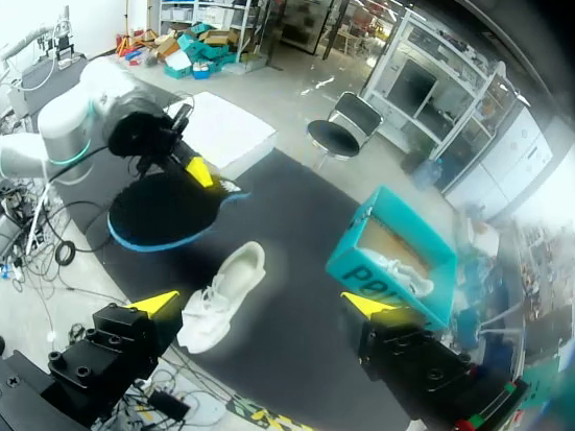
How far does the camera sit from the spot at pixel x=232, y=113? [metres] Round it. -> 0.71 metres
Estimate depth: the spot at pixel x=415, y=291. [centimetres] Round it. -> 57 centimetres
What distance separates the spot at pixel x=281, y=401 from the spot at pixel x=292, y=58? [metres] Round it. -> 4.96 metres
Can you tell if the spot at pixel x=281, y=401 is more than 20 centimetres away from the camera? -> Yep
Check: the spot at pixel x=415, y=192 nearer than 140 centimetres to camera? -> Nope
